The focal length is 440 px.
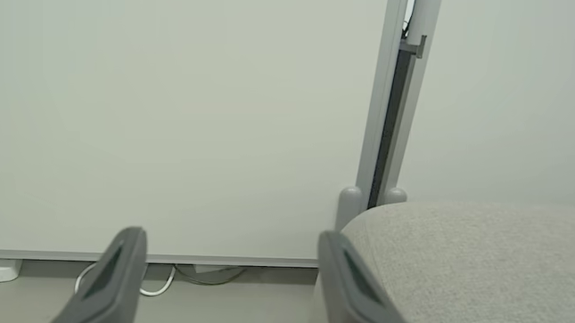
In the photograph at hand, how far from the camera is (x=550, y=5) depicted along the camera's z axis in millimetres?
708

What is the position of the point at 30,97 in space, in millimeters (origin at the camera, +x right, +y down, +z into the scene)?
(-421, -108, 684)

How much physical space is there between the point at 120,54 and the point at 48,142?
204mm

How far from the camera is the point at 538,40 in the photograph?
72.8 centimetres

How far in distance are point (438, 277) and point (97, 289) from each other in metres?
0.347

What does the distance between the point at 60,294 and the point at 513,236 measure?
2.570ft

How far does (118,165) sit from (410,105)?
50.5cm

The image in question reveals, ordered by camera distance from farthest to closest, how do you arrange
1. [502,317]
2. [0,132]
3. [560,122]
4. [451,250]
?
[560,122]
[0,132]
[451,250]
[502,317]

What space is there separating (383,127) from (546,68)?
259 mm

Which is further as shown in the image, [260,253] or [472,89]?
[260,253]

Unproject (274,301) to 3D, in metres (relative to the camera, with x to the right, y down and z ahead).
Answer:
(-0.027, 0.279, 0.845)

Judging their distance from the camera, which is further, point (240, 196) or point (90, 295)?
point (240, 196)

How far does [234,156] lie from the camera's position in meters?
0.758

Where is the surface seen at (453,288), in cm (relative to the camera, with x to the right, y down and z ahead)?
(13.5, 10.4, 36.1)

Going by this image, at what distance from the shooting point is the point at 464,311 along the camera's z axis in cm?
33.4

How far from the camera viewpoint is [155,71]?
691mm

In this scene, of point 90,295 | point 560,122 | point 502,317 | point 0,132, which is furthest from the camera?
point 560,122

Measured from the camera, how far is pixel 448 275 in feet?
1.238

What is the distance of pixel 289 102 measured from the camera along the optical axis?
0.732m

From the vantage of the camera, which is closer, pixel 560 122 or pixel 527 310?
pixel 527 310

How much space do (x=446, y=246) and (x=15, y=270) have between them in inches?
32.79

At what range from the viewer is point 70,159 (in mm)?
731

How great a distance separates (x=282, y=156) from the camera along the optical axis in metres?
0.766
